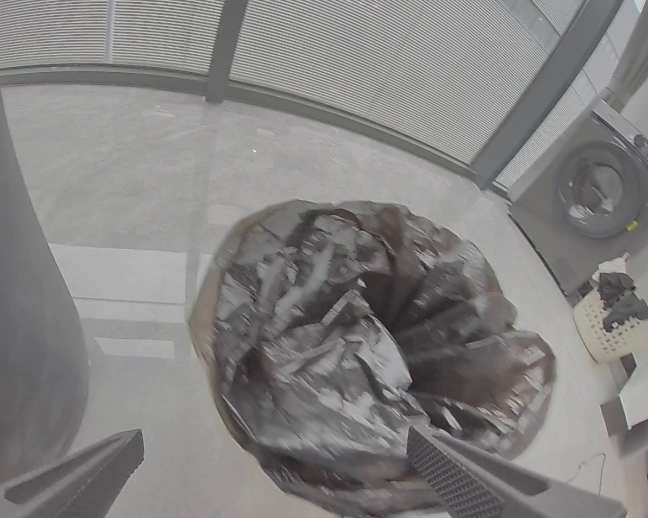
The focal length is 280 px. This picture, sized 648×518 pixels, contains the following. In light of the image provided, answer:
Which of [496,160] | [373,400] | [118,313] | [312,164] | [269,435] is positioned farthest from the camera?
[496,160]

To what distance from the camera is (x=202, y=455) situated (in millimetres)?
261

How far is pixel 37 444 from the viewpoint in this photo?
0.117 metres

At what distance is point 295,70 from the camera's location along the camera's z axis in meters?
1.027

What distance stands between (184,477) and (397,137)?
1437mm

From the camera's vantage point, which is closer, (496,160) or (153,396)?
(153,396)

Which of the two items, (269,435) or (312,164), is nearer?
(269,435)

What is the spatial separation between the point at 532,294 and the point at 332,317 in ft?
3.846

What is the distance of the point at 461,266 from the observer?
214 mm

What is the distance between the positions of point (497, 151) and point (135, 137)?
172.7 centimetres

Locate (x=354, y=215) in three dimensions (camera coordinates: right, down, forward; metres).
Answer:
(0.023, -0.033, 0.214)

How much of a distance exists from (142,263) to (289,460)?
0.412 metres

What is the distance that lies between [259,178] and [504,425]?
673 millimetres

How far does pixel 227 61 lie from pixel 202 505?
114.9 centimetres

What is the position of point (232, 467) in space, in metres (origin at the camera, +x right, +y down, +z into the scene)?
(-0.101, 0.248, 0.267)

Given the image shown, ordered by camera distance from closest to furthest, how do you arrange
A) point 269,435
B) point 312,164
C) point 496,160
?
point 269,435 → point 312,164 → point 496,160

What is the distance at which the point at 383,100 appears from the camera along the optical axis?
3.975ft

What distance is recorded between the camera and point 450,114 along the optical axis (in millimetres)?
1337

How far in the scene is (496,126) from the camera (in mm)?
1439

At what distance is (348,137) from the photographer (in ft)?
3.773

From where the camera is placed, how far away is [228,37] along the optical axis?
771 mm

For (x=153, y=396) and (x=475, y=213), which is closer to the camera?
(x=153, y=396)

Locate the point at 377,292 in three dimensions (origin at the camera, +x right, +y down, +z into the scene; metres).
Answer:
(0.042, 0.026, 0.221)
